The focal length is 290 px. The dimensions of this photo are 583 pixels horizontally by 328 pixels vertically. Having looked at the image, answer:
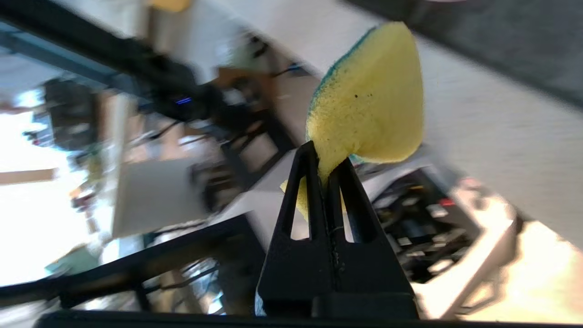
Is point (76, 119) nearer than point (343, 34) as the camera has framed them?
No

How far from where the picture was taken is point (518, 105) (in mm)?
280

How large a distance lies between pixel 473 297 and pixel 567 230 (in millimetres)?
820

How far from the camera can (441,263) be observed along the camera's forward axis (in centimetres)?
95.0

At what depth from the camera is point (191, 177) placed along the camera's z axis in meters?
2.021

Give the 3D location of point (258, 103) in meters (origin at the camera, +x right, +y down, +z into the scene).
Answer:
(-0.067, -0.121, 0.575)

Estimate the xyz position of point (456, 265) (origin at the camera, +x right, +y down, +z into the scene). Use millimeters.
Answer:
(511, 312, 914)

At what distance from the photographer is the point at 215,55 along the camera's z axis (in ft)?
6.745

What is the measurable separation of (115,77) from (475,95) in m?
0.440

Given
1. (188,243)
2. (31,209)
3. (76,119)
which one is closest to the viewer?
(188,243)

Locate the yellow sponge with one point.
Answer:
(366, 109)

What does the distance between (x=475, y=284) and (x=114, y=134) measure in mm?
1467

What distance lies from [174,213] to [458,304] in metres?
1.517

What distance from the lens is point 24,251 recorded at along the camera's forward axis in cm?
258.7

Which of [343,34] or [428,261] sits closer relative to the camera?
[343,34]

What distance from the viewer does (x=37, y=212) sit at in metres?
2.665

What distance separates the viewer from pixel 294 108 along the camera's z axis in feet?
5.388

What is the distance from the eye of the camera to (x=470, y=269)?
883mm
